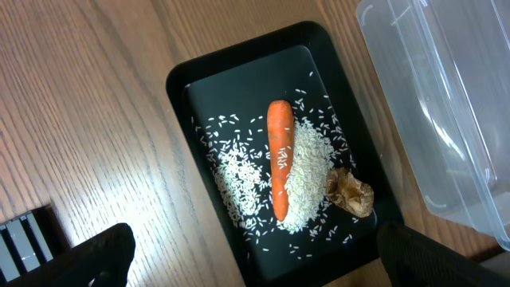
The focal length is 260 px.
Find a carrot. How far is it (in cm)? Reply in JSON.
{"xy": [280, 116], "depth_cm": 28.6}
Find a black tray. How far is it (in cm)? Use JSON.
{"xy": [227, 83], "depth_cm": 30.5}
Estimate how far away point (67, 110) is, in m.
0.285
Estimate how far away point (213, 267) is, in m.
0.297
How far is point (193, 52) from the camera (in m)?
0.305
